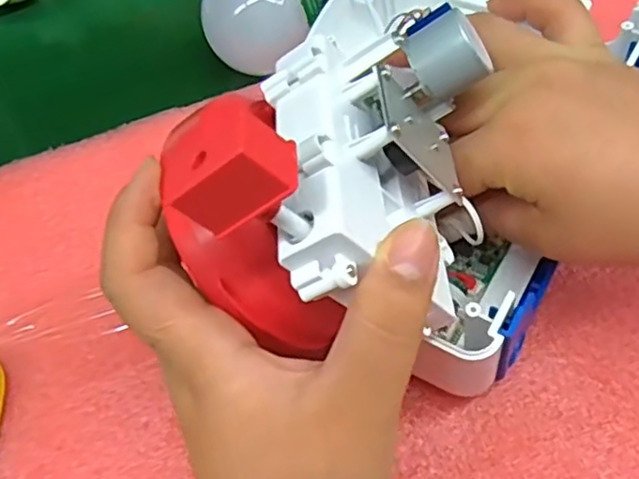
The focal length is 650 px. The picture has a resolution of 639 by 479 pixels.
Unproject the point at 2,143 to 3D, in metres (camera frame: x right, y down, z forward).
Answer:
(-0.225, -0.068, 0.462)

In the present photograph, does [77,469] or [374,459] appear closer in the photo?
[374,459]

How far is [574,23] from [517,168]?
0.07 metres

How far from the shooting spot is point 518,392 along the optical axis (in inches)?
9.78

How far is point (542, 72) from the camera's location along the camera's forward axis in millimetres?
211

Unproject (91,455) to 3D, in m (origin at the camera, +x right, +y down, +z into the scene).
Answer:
(-0.086, 0.081, 0.247)

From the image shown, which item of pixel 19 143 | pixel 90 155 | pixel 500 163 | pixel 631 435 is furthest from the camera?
pixel 19 143

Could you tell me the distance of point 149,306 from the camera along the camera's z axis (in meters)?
0.18

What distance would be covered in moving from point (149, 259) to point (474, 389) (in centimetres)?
12.6

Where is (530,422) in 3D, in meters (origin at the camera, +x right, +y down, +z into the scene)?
(0.079, 0.069, 0.242)

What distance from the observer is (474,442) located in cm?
24.1

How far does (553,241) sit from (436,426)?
0.08m

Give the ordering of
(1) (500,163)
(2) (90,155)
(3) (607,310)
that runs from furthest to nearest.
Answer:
(2) (90,155), (3) (607,310), (1) (500,163)

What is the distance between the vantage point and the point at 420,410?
0.25 metres

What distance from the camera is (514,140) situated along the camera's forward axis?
20.7 centimetres

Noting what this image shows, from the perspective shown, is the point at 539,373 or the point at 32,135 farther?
the point at 32,135

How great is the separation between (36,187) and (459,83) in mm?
213

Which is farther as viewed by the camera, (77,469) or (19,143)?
(19,143)

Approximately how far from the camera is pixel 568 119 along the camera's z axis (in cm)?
19.9

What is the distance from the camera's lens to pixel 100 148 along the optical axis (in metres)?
0.32

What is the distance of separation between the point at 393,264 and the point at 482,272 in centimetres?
11.1

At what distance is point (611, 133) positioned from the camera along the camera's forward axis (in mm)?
193

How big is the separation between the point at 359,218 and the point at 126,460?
0.470ft
